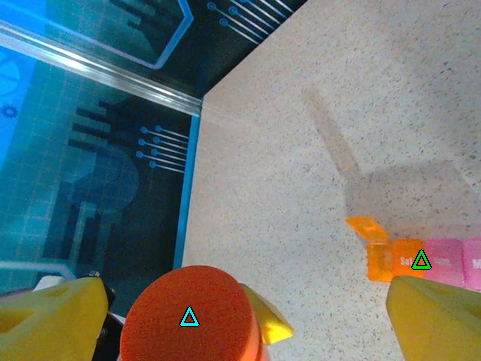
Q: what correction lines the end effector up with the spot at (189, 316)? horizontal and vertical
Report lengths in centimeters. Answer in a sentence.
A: Move the gripper 2.1 centimeters to the left and 2.0 centimeters down.
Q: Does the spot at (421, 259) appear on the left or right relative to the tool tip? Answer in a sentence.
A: I'd say right.
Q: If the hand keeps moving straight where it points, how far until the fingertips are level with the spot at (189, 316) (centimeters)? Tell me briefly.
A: Looks like 0.7 centimeters.
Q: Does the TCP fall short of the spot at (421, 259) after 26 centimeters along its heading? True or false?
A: false
